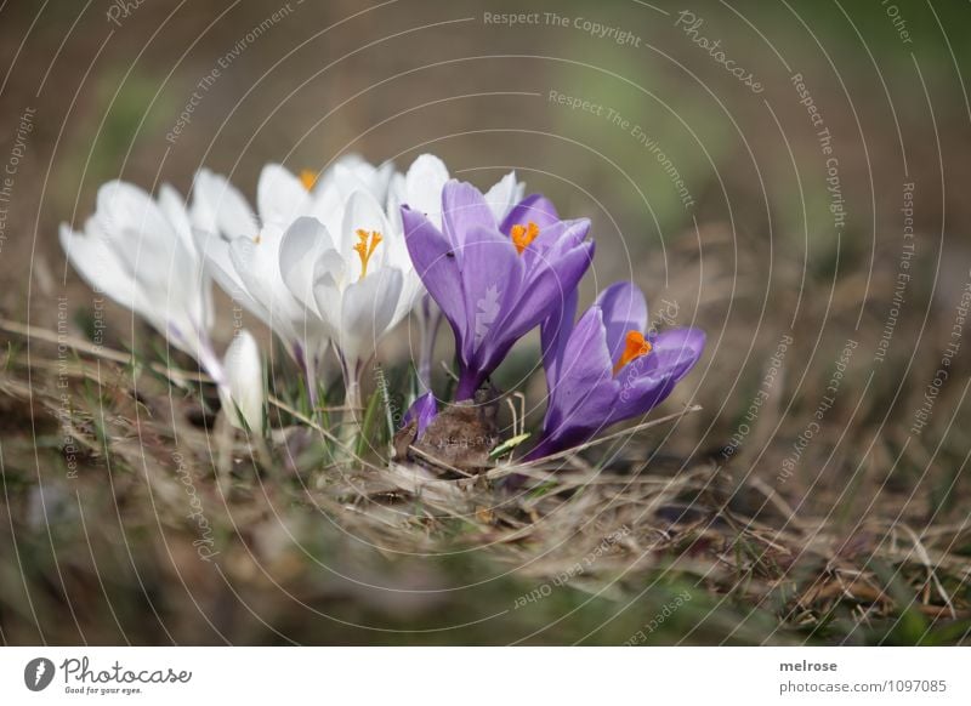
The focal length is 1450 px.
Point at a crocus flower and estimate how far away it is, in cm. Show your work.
Pixel: (351, 274)
Edge pixels: (339, 175), (358, 405)
Size in pixels = sqrt((358 - 339)^2 + (405 - 175)^2) = 231 px
Real size: about 5.7 cm
Depth = focal length * real size / size in pixels = 1450 * 5.7 / 231 = 35.8 cm
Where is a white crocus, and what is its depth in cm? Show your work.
Pixel: (430, 205)
Edge pixels: (422, 387), (444, 164)
Size in pixels = sqrt((444 - 422)^2 + (387 - 164)^2) = 224 px
Real size: about 5.6 cm
Depth = focal length * real size / size in pixels = 1450 * 5.6 / 224 = 36.2 cm
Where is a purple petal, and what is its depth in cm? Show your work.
Pixel: (583, 382)
Edge pixels: (571, 437), (597, 307)
Size in pixels = sqrt((597 - 571)^2 + (437 - 307)^2) = 133 px
Real size: about 3.2 cm
Depth = focal length * real size / size in pixels = 1450 * 3.2 / 133 = 34.9 cm
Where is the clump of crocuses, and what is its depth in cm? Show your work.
Pixel: (381, 280)
Edge pixels: (66, 227), (702, 343)
Size in pixels = sqrt((702 - 66)^2 + (343 - 227)^2) = 646 px
Real size: about 16.0 cm
Depth = focal length * real size / size in pixels = 1450 * 16.0 / 646 = 35.9 cm
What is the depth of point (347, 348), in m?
0.366
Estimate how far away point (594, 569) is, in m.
0.387
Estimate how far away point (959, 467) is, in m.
0.448
